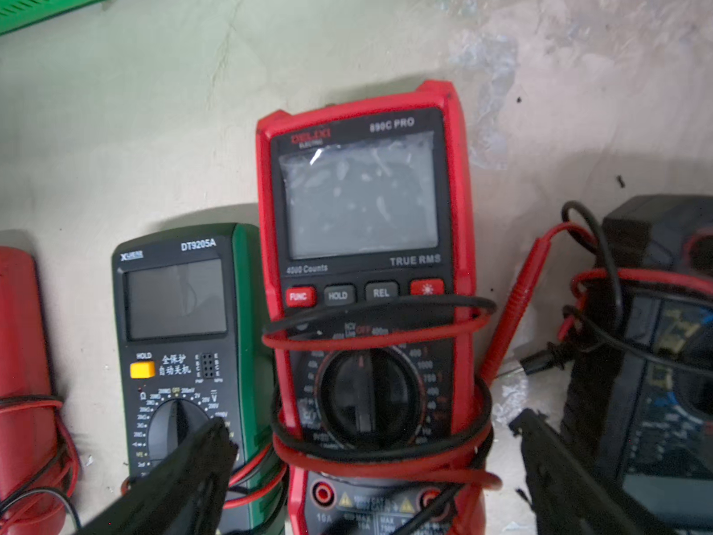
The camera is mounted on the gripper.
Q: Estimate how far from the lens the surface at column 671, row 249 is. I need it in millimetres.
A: 83 mm
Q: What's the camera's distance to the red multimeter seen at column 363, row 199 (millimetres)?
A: 109 mm
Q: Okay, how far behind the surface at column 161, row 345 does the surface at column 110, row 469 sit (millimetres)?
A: 58 mm
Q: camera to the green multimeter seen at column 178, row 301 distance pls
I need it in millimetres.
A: 161 mm
